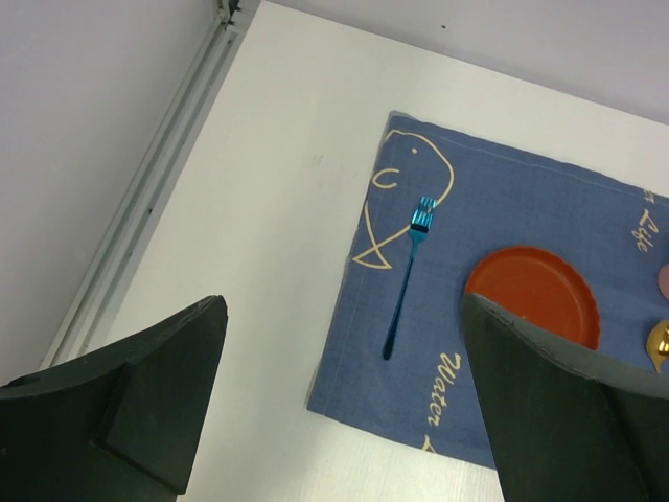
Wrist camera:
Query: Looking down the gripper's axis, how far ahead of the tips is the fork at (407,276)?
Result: Roughly 22.7 centimetres ahead of the tips.
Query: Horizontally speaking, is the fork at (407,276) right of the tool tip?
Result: Yep.
